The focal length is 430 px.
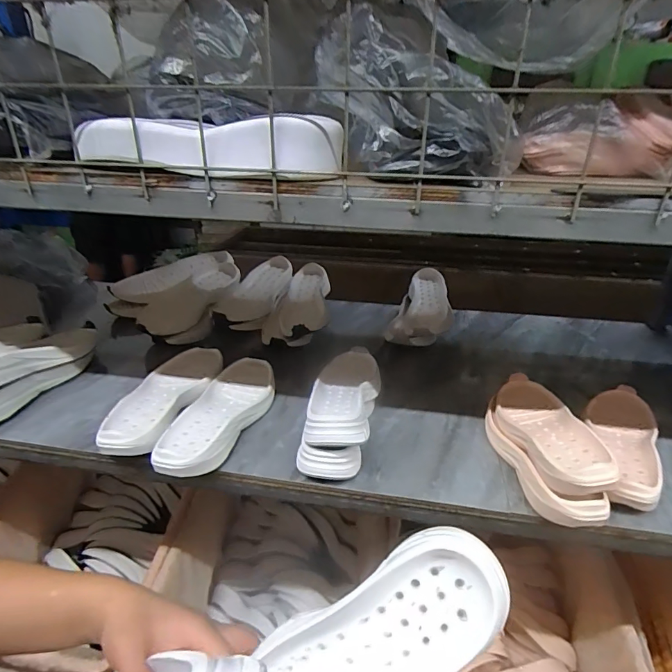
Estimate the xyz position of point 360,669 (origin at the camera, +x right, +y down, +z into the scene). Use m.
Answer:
(0.018, 0.244, 0.316)

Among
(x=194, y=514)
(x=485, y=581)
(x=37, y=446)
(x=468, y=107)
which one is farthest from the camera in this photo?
(x=194, y=514)

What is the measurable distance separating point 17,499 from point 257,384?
1.047 metres

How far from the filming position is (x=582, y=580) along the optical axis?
1063mm

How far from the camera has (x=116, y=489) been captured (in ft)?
4.254

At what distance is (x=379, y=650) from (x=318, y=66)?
0.533 metres

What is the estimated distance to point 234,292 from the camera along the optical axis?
1.039 meters

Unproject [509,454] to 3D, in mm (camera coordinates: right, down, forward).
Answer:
(249, 170, 620)

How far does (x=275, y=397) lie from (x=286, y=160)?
0.461 meters

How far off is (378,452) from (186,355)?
431mm

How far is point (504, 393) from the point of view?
719 millimetres

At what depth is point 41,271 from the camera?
3.836 ft

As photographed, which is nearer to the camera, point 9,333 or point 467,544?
point 467,544

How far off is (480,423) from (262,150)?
53.1 centimetres

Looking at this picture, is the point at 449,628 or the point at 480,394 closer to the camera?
the point at 449,628

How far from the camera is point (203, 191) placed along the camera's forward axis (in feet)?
1.418

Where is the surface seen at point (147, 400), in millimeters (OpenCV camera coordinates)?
(-312, 107, 714)

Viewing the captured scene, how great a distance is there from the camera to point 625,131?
0.459 m

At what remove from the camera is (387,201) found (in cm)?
40.2

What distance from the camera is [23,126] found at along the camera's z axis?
0.447 m

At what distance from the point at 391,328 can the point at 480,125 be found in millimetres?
596

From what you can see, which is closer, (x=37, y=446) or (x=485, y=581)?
(x=485, y=581)

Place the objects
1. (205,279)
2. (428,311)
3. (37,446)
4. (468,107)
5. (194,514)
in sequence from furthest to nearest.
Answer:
(194,514) > (205,279) > (428,311) > (37,446) > (468,107)
